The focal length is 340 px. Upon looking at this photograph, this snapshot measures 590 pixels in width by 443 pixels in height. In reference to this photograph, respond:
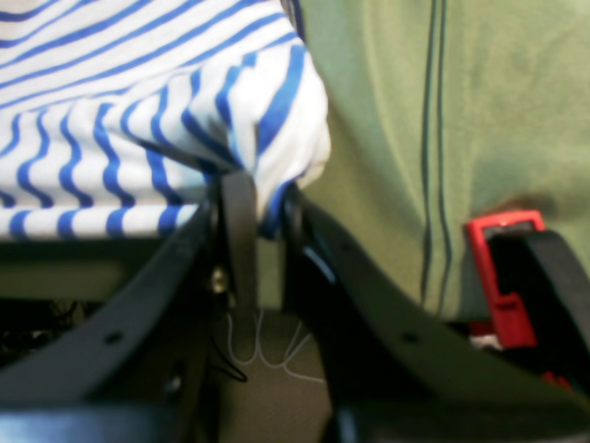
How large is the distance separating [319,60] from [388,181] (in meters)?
0.076

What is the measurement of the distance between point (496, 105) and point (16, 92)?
249mm

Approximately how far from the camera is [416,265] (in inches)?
6.56

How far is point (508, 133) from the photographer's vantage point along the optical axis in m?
0.177

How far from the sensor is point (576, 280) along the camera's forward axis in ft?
0.451

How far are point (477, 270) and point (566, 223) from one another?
0.156 ft

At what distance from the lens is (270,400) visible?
82.5cm

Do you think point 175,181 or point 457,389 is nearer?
point 457,389

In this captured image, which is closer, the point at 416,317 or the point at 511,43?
the point at 416,317

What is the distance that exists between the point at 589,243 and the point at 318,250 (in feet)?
0.503

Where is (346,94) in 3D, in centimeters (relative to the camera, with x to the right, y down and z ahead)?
(2.6, -6.7, 18.1)

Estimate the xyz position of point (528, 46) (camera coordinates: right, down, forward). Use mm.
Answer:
(120, -91, 185)

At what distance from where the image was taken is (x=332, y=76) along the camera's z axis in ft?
0.599

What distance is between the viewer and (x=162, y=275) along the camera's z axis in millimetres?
72

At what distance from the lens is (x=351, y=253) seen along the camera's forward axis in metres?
0.081

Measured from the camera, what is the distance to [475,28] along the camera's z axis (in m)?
0.187

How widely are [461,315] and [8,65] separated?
0.266 metres

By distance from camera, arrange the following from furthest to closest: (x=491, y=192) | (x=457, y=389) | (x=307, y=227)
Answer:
(x=491, y=192), (x=307, y=227), (x=457, y=389)

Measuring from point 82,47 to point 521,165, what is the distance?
23.1cm

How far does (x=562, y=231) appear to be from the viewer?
0.554 feet

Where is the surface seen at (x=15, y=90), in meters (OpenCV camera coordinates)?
(-0.148, -0.070, 0.165)

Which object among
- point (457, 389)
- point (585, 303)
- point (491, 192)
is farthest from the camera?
point (491, 192)
